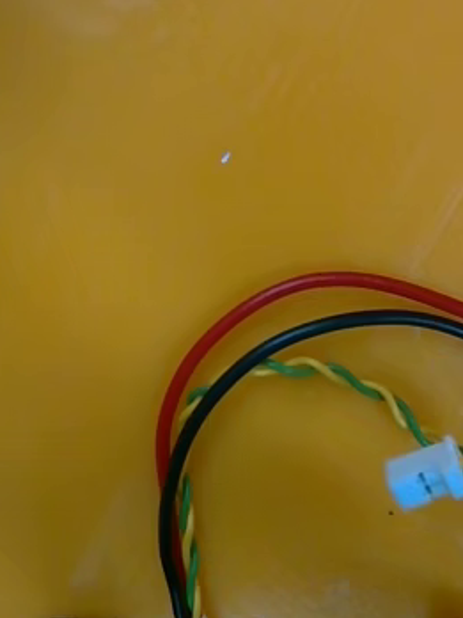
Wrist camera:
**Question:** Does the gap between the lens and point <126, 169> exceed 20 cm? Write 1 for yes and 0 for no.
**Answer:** 0

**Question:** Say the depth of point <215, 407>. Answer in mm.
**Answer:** 95 mm.

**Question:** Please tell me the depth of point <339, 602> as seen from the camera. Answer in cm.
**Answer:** 10.0 cm.

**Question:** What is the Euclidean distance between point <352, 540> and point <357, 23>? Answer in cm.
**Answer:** 6.8 cm.

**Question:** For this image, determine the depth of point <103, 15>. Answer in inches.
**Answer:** 3.4 in.

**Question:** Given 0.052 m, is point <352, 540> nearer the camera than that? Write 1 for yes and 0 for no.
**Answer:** 0

